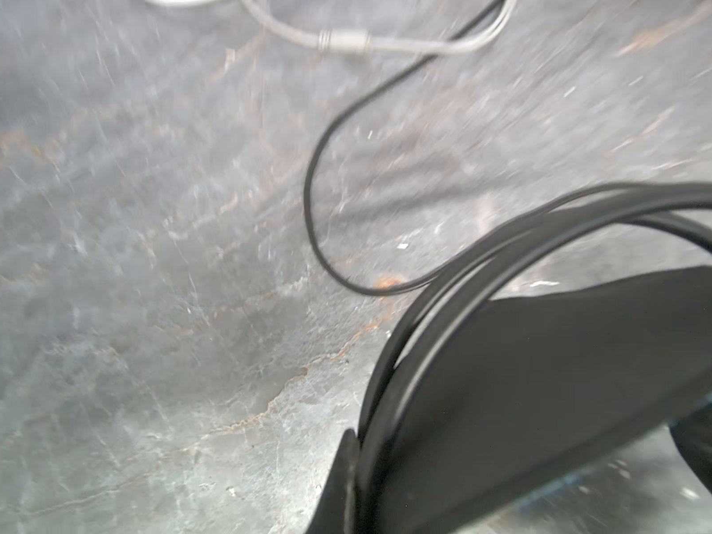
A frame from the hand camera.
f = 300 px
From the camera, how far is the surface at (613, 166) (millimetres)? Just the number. 188
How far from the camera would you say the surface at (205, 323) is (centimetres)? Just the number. 18.5
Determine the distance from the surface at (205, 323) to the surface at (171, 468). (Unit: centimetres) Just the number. 8.0
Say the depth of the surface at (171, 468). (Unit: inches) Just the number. 7.0
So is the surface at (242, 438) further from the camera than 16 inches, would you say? No
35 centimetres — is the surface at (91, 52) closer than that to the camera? Yes
